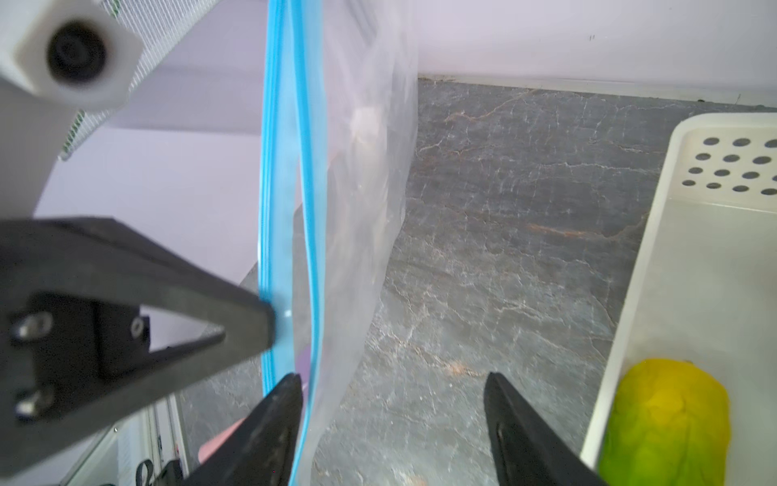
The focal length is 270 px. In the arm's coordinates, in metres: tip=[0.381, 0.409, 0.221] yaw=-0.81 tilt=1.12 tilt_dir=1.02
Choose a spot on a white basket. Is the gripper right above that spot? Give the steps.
White basket: at (700, 306)
Where the gripper would land: (497, 416)
Error right in the image ≈ 0.169 m
Error up in the image ≈ 0.067 m
Image right, in the arm's axes = (cos(yaw), sin(yaw)) = (cos(-0.81), sin(-0.81)) = (0.689, -0.724)
Image up, in the arm's axes = (-sin(yaw), cos(yaw)) = (0.724, 0.689)
Move = error right × image right + error up × image up = 0.169 × (0.689, -0.724) + 0.067 × (0.724, 0.689) = (0.165, -0.076) m
Target = tip + move = (0.381, 0.409) + (0.165, -0.076) = (0.546, 0.333) m
Length of the move = √(0.165² + (-0.076)²) = 0.182 m
Lined up (within 0.02 m)? 0.182 ≥ 0.02, so no
